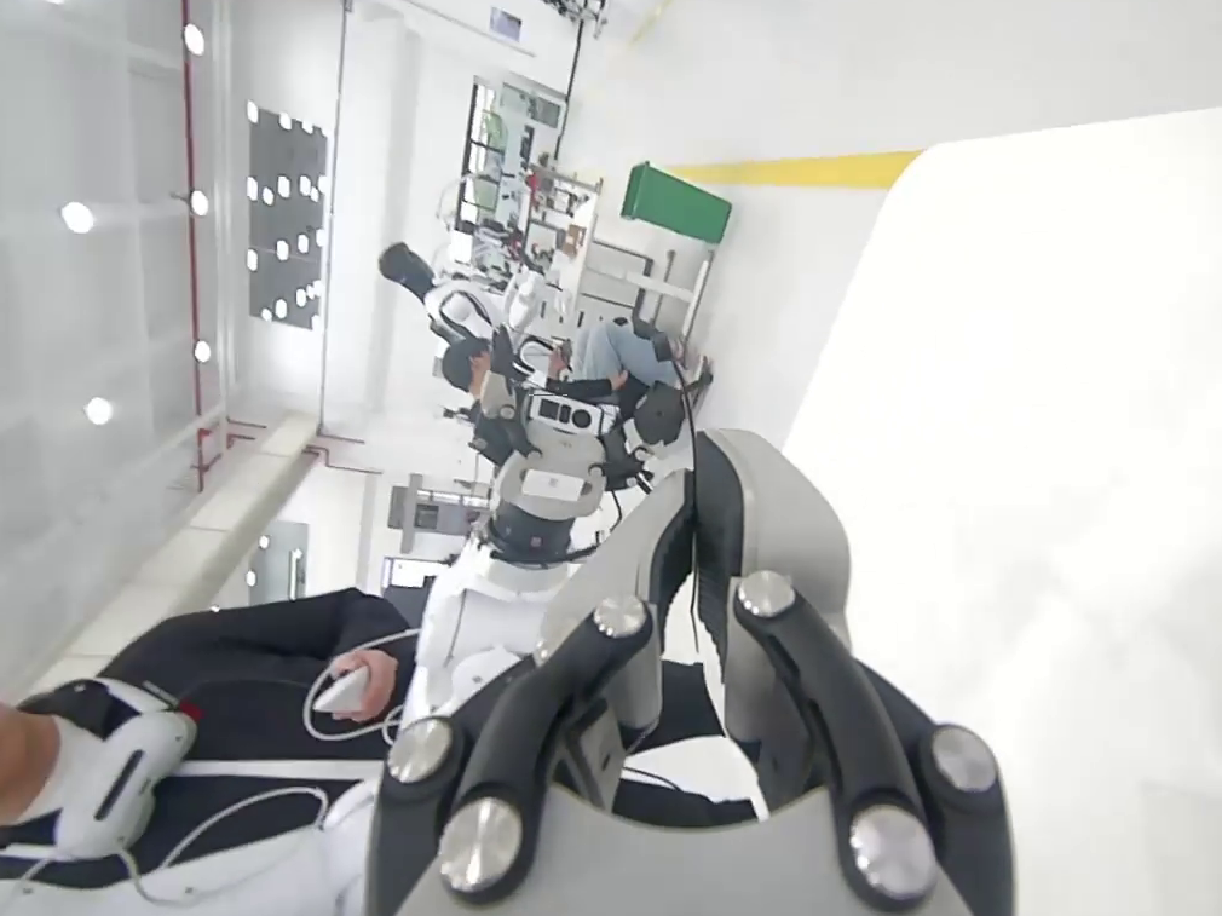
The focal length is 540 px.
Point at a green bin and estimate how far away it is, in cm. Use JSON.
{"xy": [673, 202], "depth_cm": 239.0}
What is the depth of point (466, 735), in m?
0.075
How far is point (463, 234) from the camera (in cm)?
537.8
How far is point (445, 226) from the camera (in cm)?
570.3
